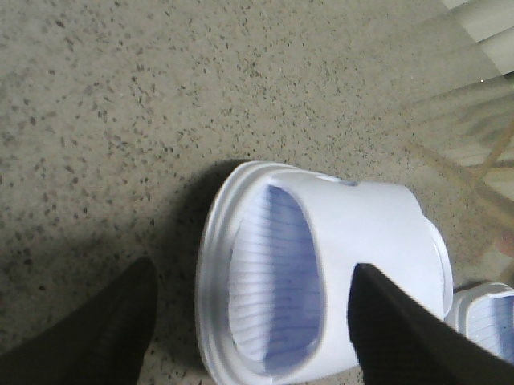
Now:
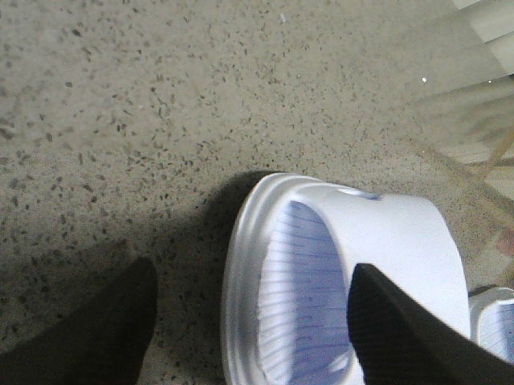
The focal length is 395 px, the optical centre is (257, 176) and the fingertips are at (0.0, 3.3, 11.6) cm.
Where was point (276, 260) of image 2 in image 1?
[253, 242]
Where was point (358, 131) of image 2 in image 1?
[342, 124]
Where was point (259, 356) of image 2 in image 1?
[230, 331]
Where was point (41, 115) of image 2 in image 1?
[25, 99]
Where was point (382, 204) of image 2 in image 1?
[359, 191]
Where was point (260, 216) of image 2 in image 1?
[235, 198]
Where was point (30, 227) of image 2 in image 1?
[14, 203]
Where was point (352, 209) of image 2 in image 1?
[329, 195]
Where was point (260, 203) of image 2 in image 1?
[236, 186]
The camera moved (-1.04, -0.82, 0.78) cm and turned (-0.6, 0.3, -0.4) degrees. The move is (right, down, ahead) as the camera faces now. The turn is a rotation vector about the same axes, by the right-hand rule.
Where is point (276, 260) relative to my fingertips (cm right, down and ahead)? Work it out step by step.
Match in image 1: (253, 242)
Lens distortion: small
Without the rotation = (253, 242) rotated by (0.6, -0.3, 0.4) degrees = (250, 238)
Shift in x = 250 - 276 = -26 px
Pixels from centre = 250 - 257 = -7 px
Depth = (focal length * move right - pixels from centre * move ahead) / shift = (395 * (-1.04) - (-7) * 0.78) / (-26) = (-410.8 - (-5.46)) / (-26) = -405.34 / (-26) = 15.6 cm
Right of the camera = (x - centre x) * depth / focal length = (276 - 257) * 15.6 / 395 = 0.8 cm
Down from the camera = (y - centre y) * depth / focal length = (260 - 176) * 15.6 / 395 = 3.3 cm
Offset = (right, down, depth) - fingertips = (0.8, 3.3, 15.6) - (0.0, 3.3, 11.6) = (0.8, 0.0, 4.0) cm
Is that point where the fingertips would close? no
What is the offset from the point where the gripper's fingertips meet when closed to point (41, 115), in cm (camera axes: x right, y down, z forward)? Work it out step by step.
Match in image 1: (25, 99)
Lens distortion: small
Without the rotation = (25, 99) rotated by (0.6, -0.3, 0.4) degrees = (22, 93)
Shift in y = 93 - 115 = -22 px
Pixels from centre = 93 - 176 = -83 px
Depth = (focal length * move down - pixels from centre * move ahead) / shift = (395 * (-0.82) - (-83) * 0.78) / (-22) = (-323.9 - (-64.74)) / (-22) = -259.16 / (-22) = 11.8 cm
Right of the camera = (x - centre x) * depth / focal length = (41 - 257) * 11.8 / 395 = -6.5 cm
Down from the camera = (y - centre y) * depth / focal length = (115 - 176) * 11.8 / 395 = -1.8 cm
Offset = (right, down, depth) - fingertips = (-6.5, -1.8, 11.8) - (0.0, 3.3, 11.6) = (-6.5, -5.1, 0.2) cm
Is that point where the fingertips would close? no
